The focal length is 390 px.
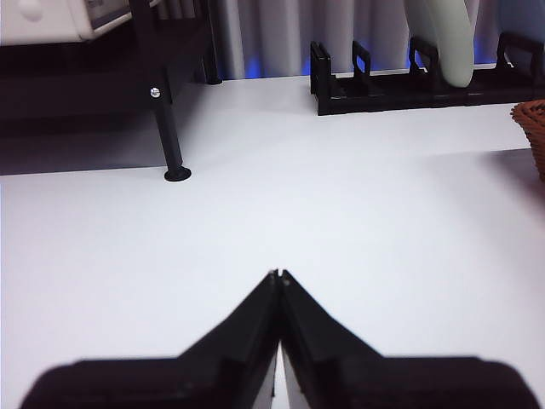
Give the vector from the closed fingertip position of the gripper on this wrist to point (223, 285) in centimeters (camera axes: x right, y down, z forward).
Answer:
(-3.9, 3.1, 14.3)

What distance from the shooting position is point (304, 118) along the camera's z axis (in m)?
0.55

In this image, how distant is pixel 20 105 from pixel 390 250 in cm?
34.4

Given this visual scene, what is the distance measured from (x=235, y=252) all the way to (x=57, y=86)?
216 millimetres

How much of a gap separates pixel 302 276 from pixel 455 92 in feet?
1.37

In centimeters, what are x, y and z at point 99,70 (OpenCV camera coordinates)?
(-16.1, -12.1, 34.9)

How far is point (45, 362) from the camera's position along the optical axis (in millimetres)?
230

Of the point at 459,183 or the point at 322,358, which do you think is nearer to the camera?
the point at 322,358

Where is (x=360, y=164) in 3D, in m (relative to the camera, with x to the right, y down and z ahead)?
(0.089, -0.044, 0.421)

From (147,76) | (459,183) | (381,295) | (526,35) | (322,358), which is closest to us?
(322,358)

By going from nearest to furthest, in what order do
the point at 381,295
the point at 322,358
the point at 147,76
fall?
the point at 322,358
the point at 381,295
the point at 147,76

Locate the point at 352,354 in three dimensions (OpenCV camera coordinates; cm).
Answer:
(1.5, 3.0, 7.9)

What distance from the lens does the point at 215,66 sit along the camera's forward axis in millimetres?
718

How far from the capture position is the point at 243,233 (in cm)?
32.6

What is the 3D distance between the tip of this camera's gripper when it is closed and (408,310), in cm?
14.9

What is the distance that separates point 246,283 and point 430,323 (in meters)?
0.12

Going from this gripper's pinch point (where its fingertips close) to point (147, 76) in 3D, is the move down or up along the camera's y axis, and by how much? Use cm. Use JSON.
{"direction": "up", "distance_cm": 14.3}

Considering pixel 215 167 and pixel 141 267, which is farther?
pixel 215 167

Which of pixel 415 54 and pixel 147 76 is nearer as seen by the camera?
pixel 147 76

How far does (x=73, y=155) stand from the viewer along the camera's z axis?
477mm

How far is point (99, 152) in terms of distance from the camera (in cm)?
48.1

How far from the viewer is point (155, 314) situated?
0.26 meters

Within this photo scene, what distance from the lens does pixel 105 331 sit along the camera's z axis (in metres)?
0.25

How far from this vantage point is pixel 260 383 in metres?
0.09

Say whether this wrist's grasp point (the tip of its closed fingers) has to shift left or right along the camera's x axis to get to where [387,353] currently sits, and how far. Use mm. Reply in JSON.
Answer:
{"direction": "right", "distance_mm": 63}

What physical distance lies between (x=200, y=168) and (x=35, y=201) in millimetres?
166

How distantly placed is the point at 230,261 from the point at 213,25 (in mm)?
546
